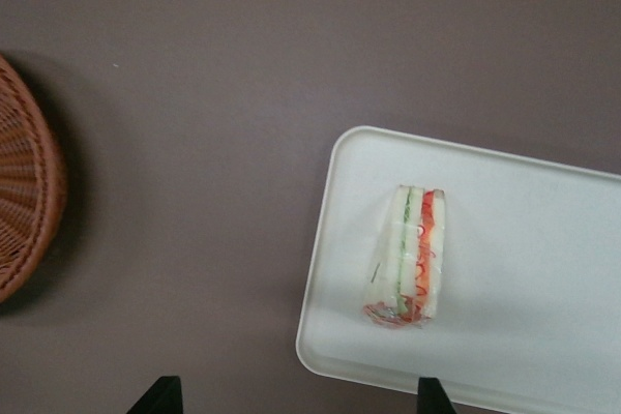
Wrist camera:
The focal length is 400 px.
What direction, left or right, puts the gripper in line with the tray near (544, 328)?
Hmm, right.
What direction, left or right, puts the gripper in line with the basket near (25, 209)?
Hmm, left.
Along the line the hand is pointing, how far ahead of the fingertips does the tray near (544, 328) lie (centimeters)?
25.2 centimeters forward.
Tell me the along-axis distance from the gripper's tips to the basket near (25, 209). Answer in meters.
Approximately 0.276 meters.
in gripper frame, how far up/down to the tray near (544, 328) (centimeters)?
Shift 7.0 centimeters down.
